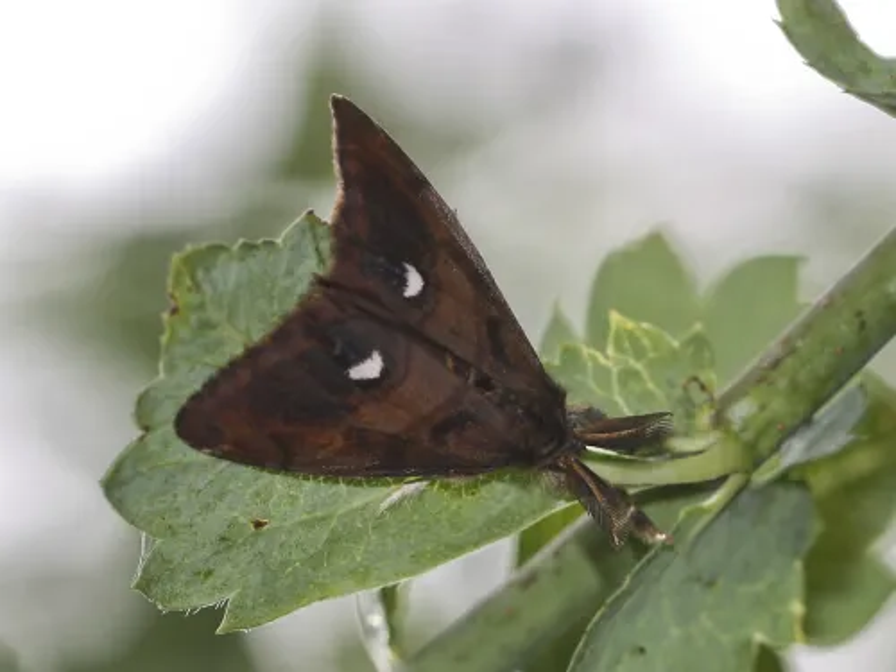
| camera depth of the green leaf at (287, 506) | 8.3 cm |
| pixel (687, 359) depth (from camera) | 8.9 cm |
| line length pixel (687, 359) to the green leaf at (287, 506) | 1.9 cm |
